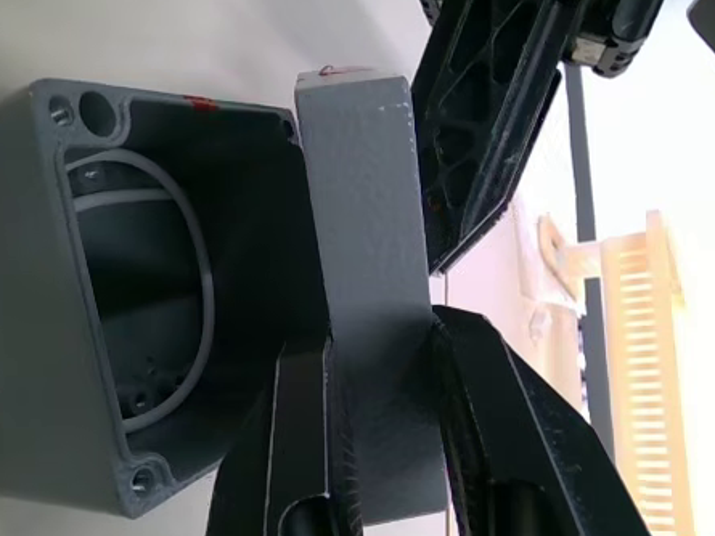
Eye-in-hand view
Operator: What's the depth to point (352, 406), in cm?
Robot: ~9.9 cm
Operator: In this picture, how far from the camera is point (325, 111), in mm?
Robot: ~92 mm
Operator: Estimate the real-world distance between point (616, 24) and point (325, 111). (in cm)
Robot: ~9.8 cm
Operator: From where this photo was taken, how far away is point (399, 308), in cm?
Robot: ~9.6 cm
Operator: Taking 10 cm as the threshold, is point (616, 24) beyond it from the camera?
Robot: yes
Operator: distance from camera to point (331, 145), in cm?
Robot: ~9.3 cm
